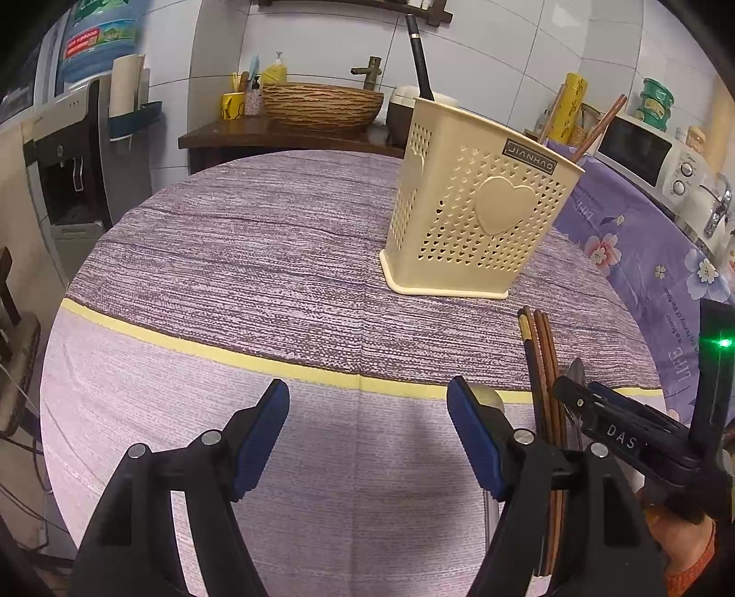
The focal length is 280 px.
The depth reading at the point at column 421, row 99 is 15.5 centimeters.
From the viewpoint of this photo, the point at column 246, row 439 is 7.4 centimeters away.
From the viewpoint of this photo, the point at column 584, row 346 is 24.1 centimeters away.
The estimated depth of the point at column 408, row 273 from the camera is 22.8 centimeters.
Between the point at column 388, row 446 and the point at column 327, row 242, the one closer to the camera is the point at column 388, row 446.
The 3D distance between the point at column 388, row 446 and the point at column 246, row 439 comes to 9.4 centimeters.
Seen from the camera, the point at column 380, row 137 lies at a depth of 72.4 centimeters.
